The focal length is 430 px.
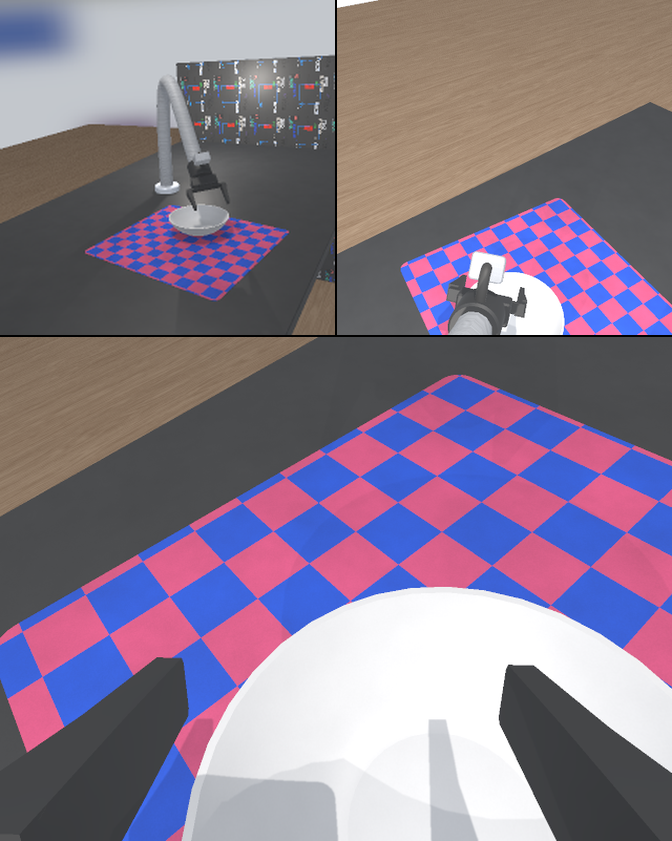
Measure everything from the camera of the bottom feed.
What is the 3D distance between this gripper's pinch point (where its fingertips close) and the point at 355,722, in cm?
7.1

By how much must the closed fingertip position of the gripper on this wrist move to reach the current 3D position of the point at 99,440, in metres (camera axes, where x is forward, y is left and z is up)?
(1.495, 0.898, 0.590)

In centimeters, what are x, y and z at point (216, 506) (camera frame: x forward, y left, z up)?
(28.5, 8.0, 5.5)

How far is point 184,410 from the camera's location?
1.693 m

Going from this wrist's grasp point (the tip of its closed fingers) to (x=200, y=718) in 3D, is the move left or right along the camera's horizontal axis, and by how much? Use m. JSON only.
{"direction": "left", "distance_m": 0.064}

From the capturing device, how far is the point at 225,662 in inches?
8.41

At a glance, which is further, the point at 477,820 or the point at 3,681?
the point at 3,681

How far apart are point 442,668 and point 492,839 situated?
65 mm

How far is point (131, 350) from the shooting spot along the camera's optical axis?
2062mm

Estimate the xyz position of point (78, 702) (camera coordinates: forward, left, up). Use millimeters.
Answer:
(207, 125, -55)

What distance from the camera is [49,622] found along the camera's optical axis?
0.238m

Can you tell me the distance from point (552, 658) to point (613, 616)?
67 millimetres

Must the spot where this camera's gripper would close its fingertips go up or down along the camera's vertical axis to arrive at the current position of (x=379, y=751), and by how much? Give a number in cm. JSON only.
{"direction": "down", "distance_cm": 4.0}

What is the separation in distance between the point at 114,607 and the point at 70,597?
0.102ft

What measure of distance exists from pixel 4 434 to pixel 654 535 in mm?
2169

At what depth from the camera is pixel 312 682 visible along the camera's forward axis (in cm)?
17.6

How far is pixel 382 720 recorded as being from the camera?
18.4cm

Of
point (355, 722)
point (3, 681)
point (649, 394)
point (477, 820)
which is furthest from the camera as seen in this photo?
point (649, 394)

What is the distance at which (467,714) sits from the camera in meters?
0.183

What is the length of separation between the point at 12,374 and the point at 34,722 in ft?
8.270

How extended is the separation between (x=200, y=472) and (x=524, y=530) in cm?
22.2

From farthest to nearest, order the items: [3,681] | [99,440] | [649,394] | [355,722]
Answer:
[99,440]
[649,394]
[3,681]
[355,722]

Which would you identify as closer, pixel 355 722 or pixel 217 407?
pixel 355 722

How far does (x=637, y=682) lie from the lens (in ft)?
0.495

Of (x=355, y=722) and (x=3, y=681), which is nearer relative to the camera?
(x=355, y=722)

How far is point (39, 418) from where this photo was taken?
1747mm

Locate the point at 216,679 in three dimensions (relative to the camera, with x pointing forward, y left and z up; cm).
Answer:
(20.9, 5.8, -4.4)
